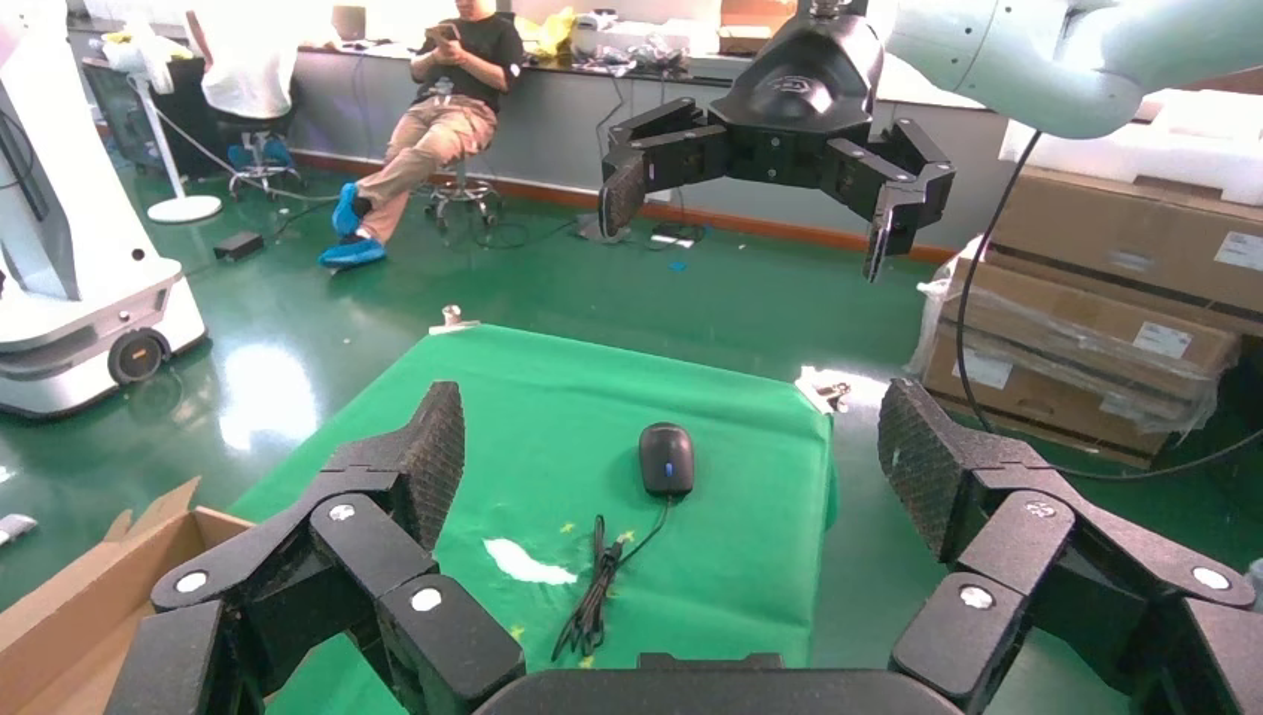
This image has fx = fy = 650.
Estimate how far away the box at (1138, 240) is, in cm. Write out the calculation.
True size ≈ 27.7 cm
Opposite edges: (1123, 300), (1153, 186)
Size in pixels = √((1153 - 1123)² + (300 - 186)²) = 118 px
Distance from the camera = focal length · true size / size in pixels = 650 · 27.7 / 118 = 152.6 cm
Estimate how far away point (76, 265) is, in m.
1.81
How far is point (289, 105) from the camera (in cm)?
352.0
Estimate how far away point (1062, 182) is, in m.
1.59
